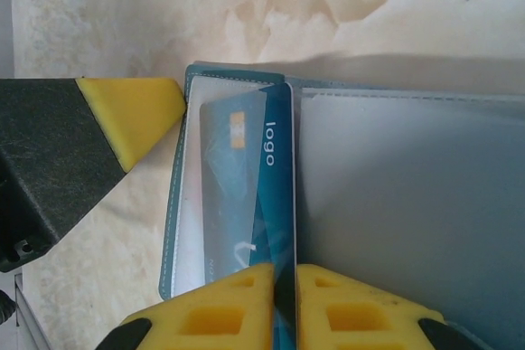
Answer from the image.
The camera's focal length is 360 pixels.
The blue credit card is located 3.8 cm from the end effector's fingertips.
